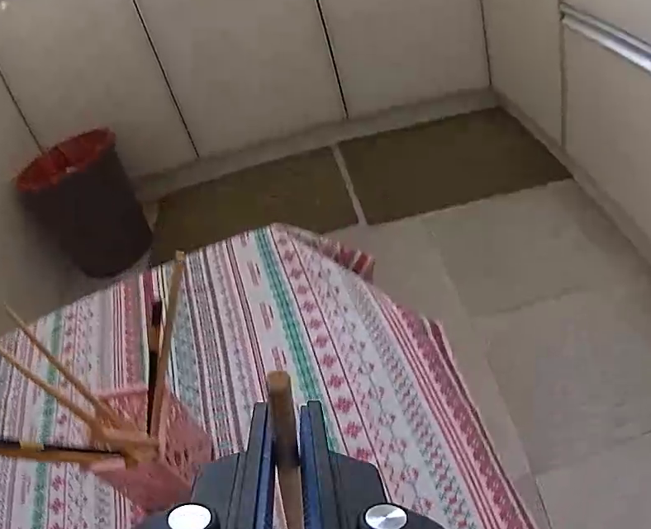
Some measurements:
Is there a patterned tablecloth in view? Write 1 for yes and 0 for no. 1
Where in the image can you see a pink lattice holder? (165, 460)
